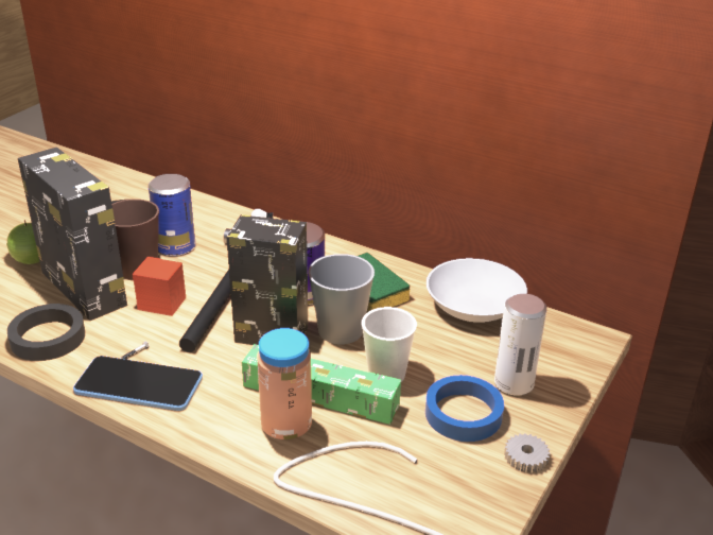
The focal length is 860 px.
- Can you tell how far the box near (267, 276) is from the camera in centimetres? Roughly is fine. Don't use digits.
- One hundred fifteen centimetres
- how much further back is the can near (173, 213) compared to the jar near (284, 383)
(Unit: centimetres) Roughly is fine. Don't use digits.
- Thirty-six centimetres
- In this picture, how far from the camera is the spot at (288, 389) in centimetres? Roughly is fine. Don't use digits.
- One hundred two centimetres
- From the camera, how far is the spot at (110, 472) in centimetres? Roughly is fine. Don't use digits.
- Two hundred twenty-one centimetres
- Pick the nearer of the spot at (615, 426) and the spot at (274, 281).
- The spot at (274, 281)
- For the spot at (170, 372) and the spot at (401, 131), which is farther from the camera?
- The spot at (401, 131)
- What's the camera depth reading for the cup near (138, 236) in centimetres? Roughly is fine. Don't use digits.
- One hundred thirty centimetres
- If you stretched a string from the cup near (138, 236) straight to the box near (267, 276), how long would it be in centimetres? Roughly is fine. Don't use digits.
- Twenty-seven centimetres
